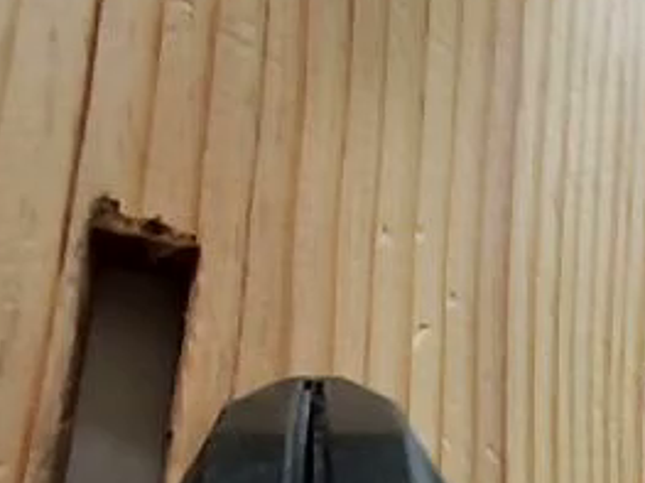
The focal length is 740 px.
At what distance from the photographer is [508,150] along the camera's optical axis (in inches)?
5.07

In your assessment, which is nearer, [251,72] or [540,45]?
[251,72]

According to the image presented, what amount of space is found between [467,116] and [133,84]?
0.054 meters

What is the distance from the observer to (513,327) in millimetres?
116

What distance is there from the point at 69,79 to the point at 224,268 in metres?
0.031

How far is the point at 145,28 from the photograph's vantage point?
10.8cm

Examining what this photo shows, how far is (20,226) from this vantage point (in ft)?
0.297

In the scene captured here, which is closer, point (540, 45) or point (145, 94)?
point (145, 94)

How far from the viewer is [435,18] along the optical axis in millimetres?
132

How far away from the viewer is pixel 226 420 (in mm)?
87

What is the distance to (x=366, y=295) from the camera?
107mm

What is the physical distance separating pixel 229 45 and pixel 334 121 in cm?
1.8

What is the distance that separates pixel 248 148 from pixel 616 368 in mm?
70

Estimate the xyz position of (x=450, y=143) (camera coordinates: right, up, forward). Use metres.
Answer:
(0.021, 0.015, 0.124)

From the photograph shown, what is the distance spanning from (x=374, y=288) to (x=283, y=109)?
1.15 inches

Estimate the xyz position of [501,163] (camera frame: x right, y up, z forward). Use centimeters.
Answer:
(3.0, 1.3, 12.7)

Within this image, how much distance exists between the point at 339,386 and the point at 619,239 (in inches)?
2.59

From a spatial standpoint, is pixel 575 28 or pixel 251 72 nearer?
pixel 251 72

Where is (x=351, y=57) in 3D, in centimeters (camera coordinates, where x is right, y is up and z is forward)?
(0.5, 2.8, 12.2)

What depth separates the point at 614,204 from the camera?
0.445 feet

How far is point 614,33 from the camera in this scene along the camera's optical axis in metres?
0.150
